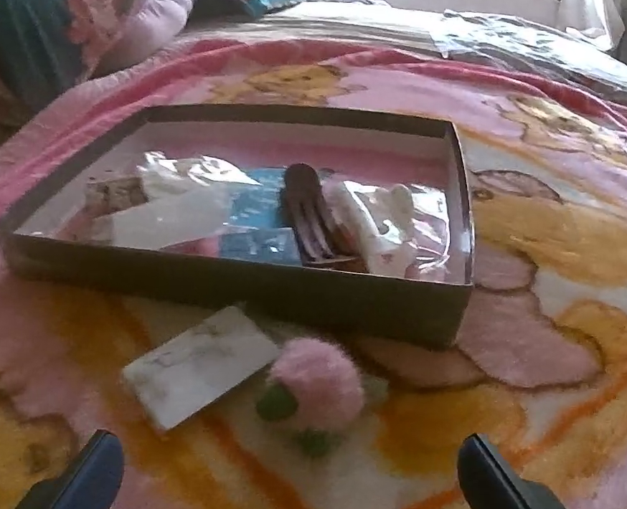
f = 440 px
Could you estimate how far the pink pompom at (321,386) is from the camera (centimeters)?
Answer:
15 centimeters
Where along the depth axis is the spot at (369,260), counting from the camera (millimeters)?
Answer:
233 millimeters
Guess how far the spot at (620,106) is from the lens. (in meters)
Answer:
0.62 meters
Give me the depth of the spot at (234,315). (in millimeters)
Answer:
209 millimeters
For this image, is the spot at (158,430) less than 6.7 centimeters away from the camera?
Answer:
no
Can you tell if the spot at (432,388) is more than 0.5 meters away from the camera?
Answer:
no
